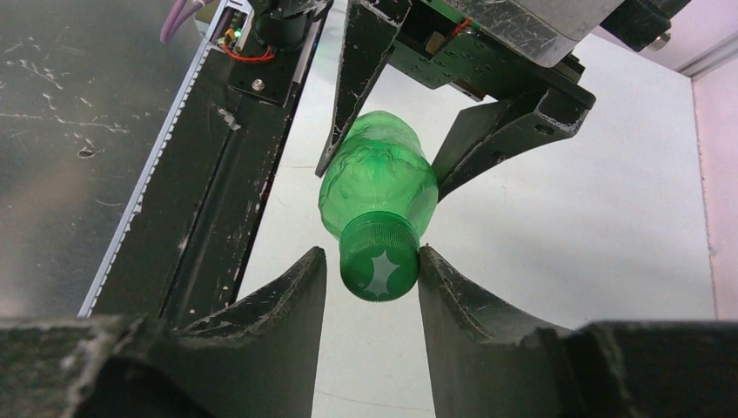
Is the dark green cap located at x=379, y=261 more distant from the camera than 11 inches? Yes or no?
no

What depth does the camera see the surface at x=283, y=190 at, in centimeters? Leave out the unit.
44.5

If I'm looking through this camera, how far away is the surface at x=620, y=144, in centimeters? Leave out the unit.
62.9

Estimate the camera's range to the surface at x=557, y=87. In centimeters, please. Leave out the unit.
14.3

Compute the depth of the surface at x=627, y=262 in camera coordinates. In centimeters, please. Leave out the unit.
56.4

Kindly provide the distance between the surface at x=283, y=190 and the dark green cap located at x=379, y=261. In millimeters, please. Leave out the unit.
331

